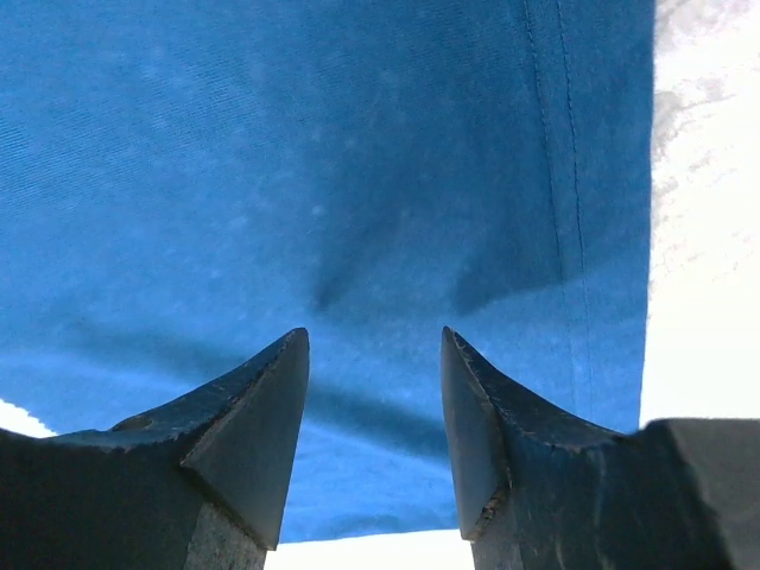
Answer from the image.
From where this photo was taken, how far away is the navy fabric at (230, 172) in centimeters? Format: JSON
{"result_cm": 12.7}
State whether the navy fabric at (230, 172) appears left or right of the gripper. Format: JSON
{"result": "left"}
